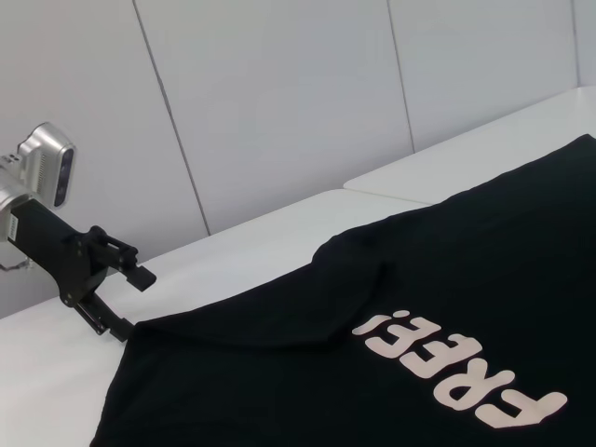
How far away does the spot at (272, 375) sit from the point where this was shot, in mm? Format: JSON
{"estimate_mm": 422}
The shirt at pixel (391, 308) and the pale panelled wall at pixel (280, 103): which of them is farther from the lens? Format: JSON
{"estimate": "pale panelled wall"}
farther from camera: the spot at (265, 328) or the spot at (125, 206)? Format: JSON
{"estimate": "spot at (125, 206)"}
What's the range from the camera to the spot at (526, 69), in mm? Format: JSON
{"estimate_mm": 1073}
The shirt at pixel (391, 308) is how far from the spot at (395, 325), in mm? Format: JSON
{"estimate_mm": 30}
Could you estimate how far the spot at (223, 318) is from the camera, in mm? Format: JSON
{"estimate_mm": 526}
